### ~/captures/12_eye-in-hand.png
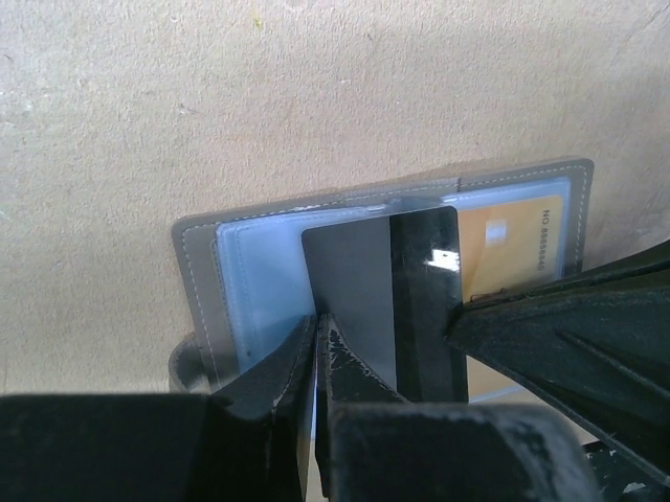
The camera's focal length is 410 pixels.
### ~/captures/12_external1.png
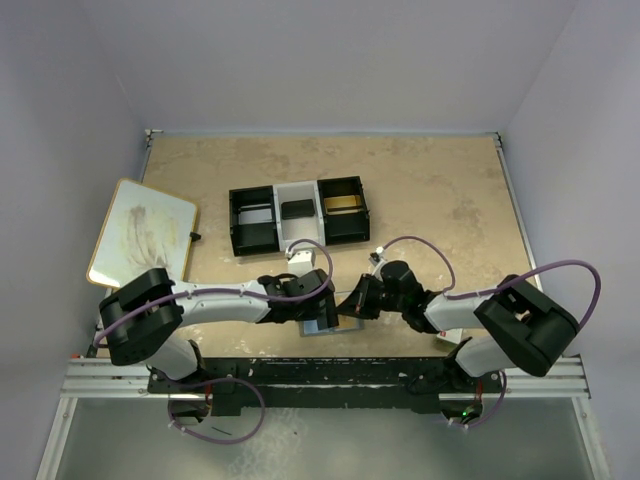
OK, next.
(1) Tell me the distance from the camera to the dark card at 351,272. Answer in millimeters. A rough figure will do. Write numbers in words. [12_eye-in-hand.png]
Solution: one hundred forty-eight millimetres
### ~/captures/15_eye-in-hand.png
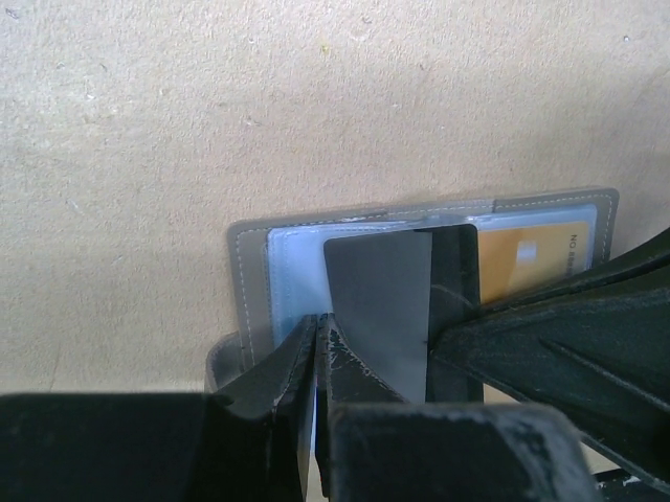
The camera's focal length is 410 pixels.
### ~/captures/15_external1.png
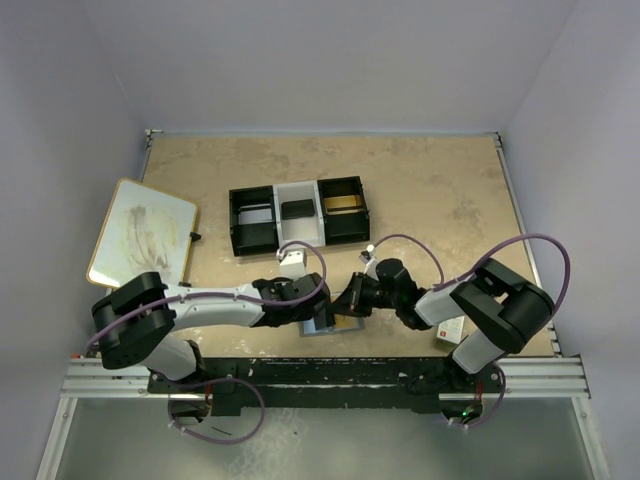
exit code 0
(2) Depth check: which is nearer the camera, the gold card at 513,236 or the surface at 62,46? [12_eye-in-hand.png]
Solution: the surface at 62,46
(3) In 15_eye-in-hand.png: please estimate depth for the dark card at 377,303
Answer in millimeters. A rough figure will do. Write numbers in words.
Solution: one hundred fifty-six millimetres
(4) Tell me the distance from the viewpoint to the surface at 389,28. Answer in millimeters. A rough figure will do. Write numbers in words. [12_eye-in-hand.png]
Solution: one hundred thirty millimetres
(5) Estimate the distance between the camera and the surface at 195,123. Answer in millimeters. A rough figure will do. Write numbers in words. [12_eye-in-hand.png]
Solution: one hundred twenty-four millimetres
